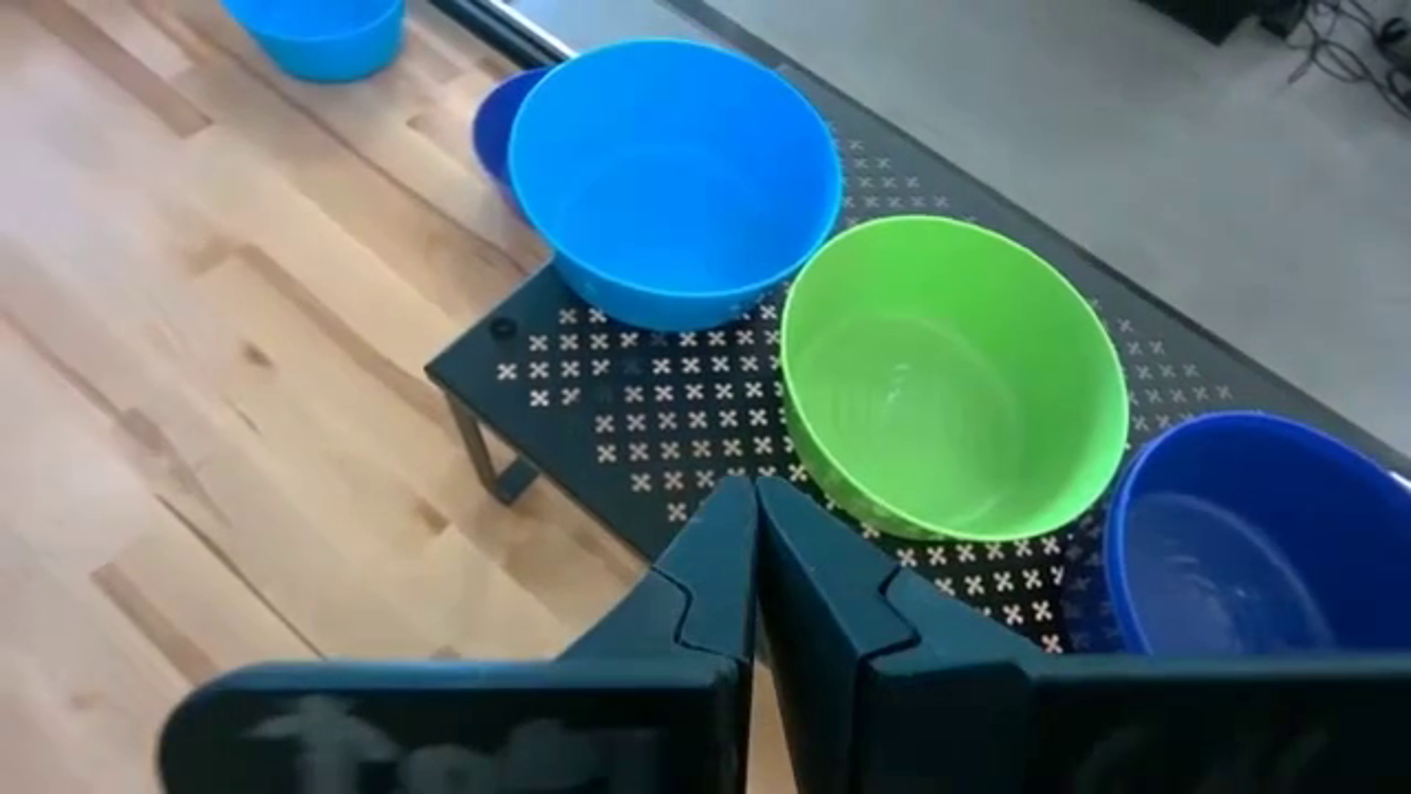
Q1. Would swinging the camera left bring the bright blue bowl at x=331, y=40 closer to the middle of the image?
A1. Yes.

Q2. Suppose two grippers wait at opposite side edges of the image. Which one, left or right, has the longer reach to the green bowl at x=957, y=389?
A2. Left.

